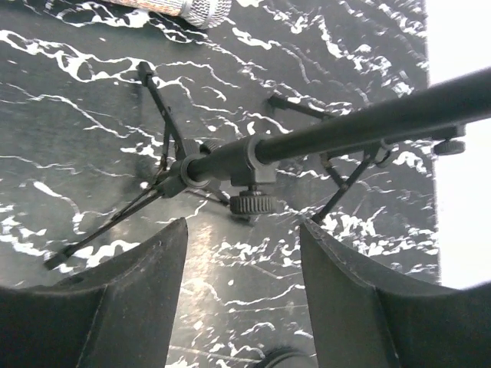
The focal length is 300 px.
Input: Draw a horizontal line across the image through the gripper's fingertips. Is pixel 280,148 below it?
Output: No
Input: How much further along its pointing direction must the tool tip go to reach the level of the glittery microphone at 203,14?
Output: 22.1 centimeters
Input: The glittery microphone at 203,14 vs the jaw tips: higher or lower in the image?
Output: Higher
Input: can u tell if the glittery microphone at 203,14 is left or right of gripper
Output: Left
